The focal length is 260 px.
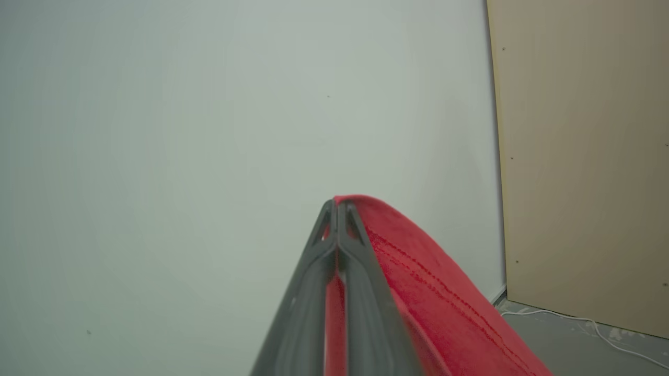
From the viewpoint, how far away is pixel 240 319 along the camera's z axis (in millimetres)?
442

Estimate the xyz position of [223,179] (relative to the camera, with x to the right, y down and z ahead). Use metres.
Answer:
(-0.187, -0.002, 0.439)

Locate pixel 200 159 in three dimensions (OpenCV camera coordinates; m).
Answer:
(-0.217, -0.035, 0.419)

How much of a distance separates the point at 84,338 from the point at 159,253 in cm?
13.8

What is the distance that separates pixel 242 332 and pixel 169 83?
0.431 metres

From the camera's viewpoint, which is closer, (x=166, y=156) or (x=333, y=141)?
(x=166, y=156)

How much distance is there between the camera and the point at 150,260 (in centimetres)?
37.6

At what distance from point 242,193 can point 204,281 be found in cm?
15.6

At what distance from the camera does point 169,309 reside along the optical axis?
1.256 feet

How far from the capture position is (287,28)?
0.490m

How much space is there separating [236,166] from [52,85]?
256mm

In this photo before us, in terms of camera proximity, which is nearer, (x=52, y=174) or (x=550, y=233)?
(x=52, y=174)

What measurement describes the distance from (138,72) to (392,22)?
0.588 meters

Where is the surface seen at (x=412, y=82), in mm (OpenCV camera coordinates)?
(225, -274, 710)

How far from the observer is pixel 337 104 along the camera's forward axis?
0.560 meters

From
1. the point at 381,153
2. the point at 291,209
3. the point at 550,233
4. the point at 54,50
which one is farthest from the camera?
the point at 550,233

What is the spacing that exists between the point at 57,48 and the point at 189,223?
285 mm

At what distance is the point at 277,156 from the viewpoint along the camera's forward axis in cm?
49.0

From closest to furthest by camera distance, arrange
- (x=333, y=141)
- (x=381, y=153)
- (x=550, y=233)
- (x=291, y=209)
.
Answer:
(x=291, y=209)
(x=333, y=141)
(x=381, y=153)
(x=550, y=233)

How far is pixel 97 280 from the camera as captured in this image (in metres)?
0.338

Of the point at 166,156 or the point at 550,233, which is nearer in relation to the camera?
the point at 166,156

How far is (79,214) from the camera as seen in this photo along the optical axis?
1.092 feet

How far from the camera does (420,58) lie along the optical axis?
0.731 meters
